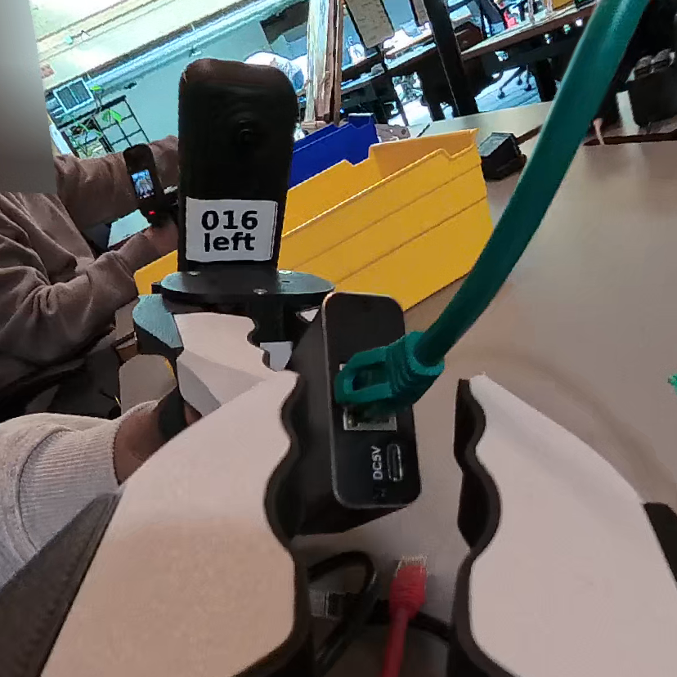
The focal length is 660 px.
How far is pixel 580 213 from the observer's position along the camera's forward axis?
57.2 centimetres

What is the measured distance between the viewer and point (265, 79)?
270 millimetres

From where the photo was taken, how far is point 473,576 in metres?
0.078

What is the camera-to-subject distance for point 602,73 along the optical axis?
0.095m

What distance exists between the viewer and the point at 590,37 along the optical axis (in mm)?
97

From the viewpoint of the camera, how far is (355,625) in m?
0.249

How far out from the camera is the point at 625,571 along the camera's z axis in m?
0.078

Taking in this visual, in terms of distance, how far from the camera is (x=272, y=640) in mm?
70

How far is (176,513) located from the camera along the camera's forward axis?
0.297 feet
